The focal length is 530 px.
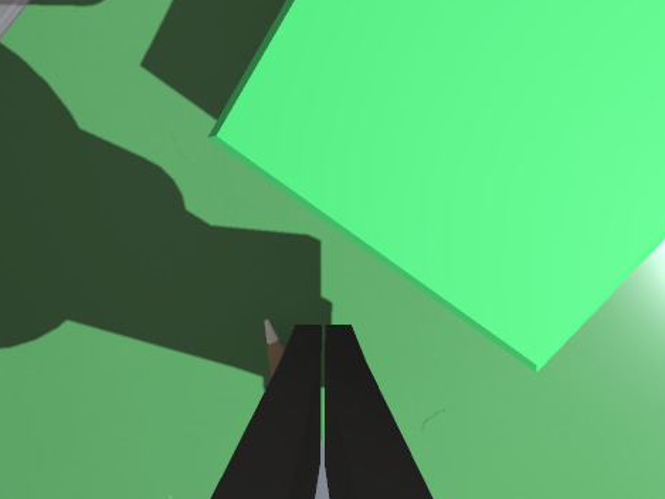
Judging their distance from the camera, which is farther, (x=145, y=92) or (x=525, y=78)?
(x=145, y=92)

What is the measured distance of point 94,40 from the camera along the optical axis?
11.4 centimetres

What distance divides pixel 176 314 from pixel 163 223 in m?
0.022

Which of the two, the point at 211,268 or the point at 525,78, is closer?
the point at 525,78

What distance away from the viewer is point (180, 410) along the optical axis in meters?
0.136

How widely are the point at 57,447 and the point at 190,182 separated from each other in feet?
0.283

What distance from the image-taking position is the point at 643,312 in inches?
4.23

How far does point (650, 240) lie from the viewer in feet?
0.200

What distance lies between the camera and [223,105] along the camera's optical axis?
0.112m

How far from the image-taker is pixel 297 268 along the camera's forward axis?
4.69 inches

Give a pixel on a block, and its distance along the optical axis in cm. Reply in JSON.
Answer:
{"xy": [487, 131], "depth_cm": 6.1}

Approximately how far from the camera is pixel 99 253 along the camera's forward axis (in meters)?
0.128

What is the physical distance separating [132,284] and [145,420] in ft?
0.122

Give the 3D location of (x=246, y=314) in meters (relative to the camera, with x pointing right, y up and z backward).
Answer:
(-0.020, -0.015, -0.125)

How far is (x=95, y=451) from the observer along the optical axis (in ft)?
0.474

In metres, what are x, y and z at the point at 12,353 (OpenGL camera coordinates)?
(-0.084, -0.027, -0.141)

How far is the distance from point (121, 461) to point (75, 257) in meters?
0.057
